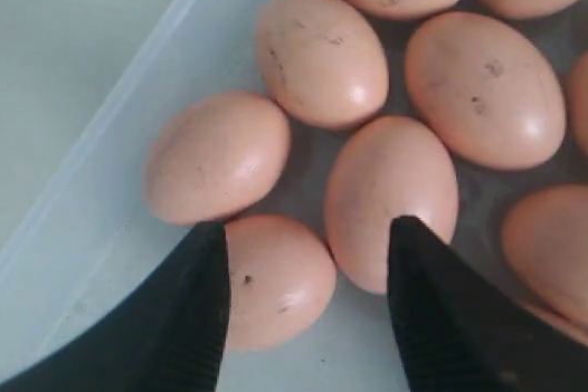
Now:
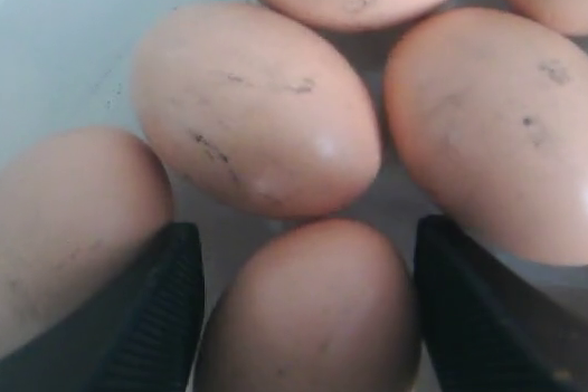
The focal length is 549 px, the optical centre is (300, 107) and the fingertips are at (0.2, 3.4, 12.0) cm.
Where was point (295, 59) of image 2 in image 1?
[338, 24]
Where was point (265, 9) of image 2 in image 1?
out of view
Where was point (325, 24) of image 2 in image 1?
[368, 10]
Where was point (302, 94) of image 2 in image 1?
[333, 44]
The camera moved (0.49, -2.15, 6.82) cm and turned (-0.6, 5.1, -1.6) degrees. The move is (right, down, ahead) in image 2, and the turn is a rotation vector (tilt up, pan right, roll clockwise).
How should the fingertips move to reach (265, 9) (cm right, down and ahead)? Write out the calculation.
Match in image 1: out of view, so can't triangulate
Depth ≈ 11.3 cm
Right of the camera = (x - centre x) * depth / focal length = (265 - 300) * 11.3 / 549 = -0.7 cm
Down from the camera = (y - centre y) * depth / focal length = (9 - 107) * 11.3 / 549 = -2.0 cm
Offset = (right, down, depth) - fingertips = (-0.7, -2.0, 11.3) - (0.2, 3.4, 12.0) = (-0.9, -5.4, -0.7) cm
Between the fingers? no
